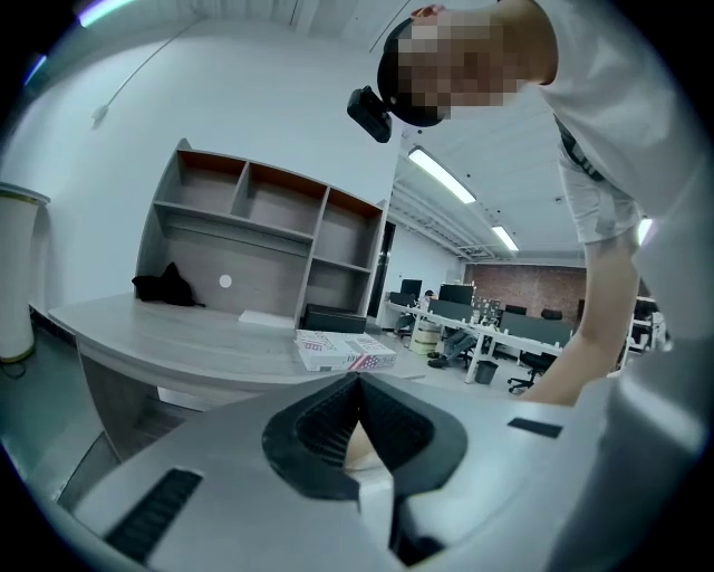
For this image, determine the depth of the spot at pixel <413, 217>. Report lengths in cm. 384.7 centimeters.
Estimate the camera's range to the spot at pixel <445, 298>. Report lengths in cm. 269.5 centimeters.
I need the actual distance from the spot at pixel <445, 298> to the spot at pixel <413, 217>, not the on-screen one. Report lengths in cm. 224.4 centimeters.
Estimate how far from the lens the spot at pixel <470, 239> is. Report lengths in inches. 152.3 inches.
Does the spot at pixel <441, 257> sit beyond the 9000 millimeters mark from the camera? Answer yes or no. No.
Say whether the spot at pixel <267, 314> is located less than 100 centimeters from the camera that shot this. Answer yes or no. Yes.
